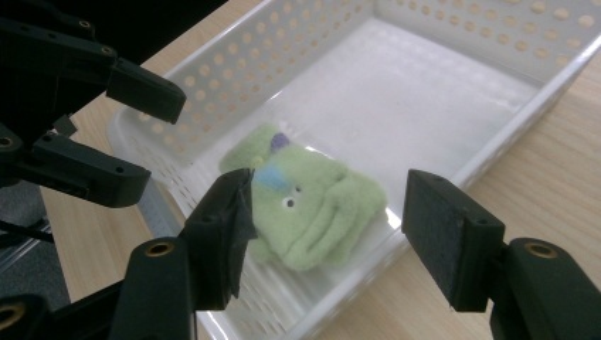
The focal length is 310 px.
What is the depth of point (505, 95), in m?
0.243
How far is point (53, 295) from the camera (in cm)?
104.5
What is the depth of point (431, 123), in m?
0.249
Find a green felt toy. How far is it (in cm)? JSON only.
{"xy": [318, 201], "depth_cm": 18.8}
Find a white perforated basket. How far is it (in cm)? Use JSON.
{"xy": [403, 84], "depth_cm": 27.5}
